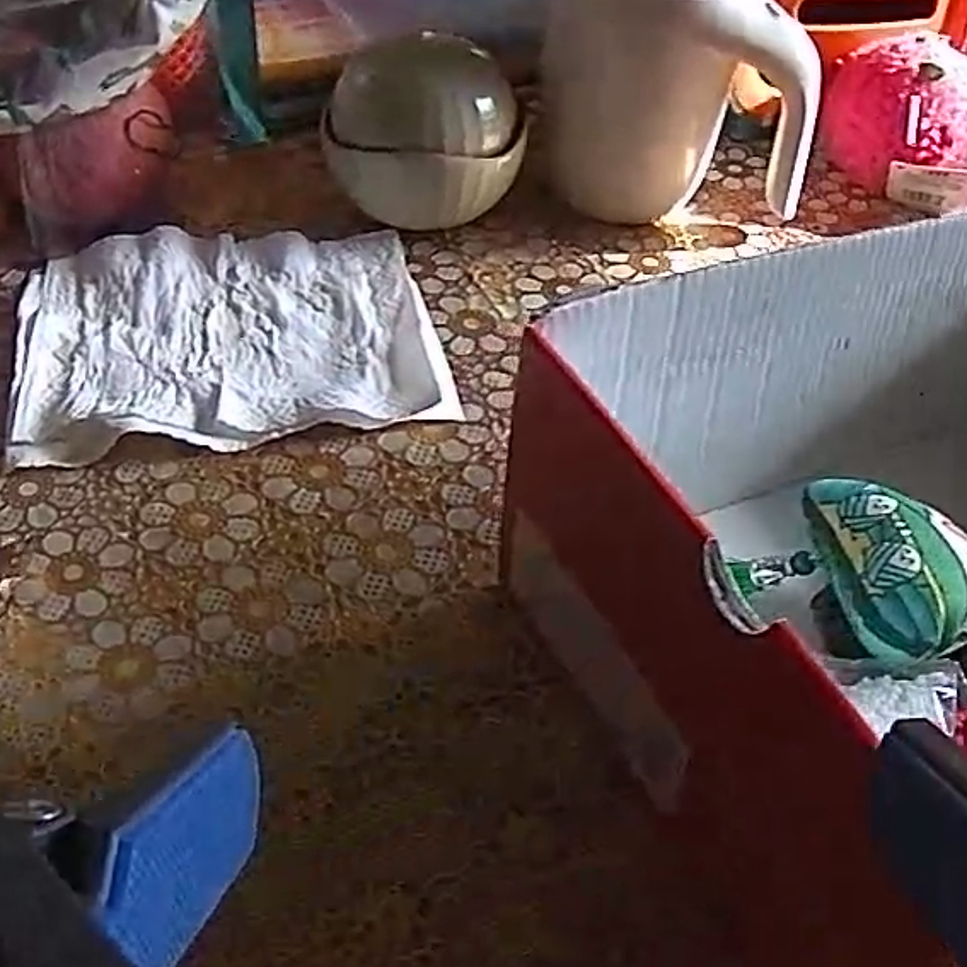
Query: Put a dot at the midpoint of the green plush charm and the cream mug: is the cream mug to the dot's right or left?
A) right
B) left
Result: B
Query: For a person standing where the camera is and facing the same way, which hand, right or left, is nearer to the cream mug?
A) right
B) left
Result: A
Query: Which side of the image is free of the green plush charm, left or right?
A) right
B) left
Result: B
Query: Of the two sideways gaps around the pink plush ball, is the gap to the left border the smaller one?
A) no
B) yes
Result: A
